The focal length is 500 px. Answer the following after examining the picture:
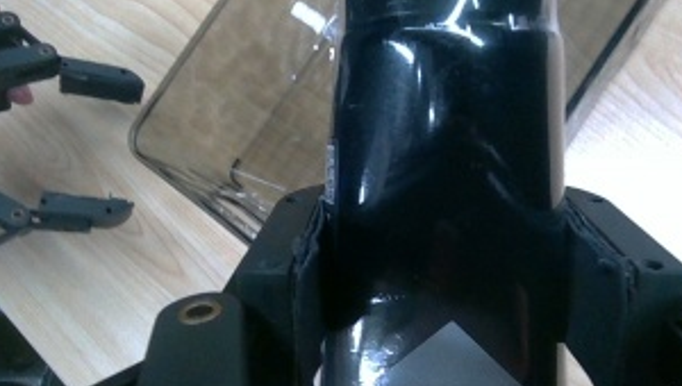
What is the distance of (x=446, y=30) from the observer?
3.04 inches

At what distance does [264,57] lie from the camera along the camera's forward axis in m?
0.266

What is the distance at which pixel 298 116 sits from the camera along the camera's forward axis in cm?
28.6

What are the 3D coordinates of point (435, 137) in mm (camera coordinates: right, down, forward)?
(15, -9, 77)

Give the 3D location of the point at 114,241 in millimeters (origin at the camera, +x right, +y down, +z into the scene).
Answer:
(-138, 30, 320)

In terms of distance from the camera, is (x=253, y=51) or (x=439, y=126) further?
(x=253, y=51)

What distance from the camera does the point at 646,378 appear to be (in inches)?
2.71

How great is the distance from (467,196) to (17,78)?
0.265 meters

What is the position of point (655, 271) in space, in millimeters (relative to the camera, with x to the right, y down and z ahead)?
(45, 11, 65)

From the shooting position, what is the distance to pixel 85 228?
0.832 feet

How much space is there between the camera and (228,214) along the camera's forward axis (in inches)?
11.52

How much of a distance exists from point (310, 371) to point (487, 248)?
0.034 meters

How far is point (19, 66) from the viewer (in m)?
0.260

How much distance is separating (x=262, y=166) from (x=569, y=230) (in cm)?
22.5

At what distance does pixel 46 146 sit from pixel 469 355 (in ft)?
1.176

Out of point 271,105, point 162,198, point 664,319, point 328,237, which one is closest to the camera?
point 664,319

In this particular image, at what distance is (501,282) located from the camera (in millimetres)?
76

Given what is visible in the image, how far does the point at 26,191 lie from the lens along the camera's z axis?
355 millimetres

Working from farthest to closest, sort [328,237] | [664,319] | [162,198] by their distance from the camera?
1. [162,198]
2. [328,237]
3. [664,319]

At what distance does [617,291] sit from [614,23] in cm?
21.4

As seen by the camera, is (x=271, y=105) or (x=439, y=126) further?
(x=271, y=105)

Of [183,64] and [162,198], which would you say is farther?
[162,198]

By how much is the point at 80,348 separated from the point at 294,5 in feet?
0.785
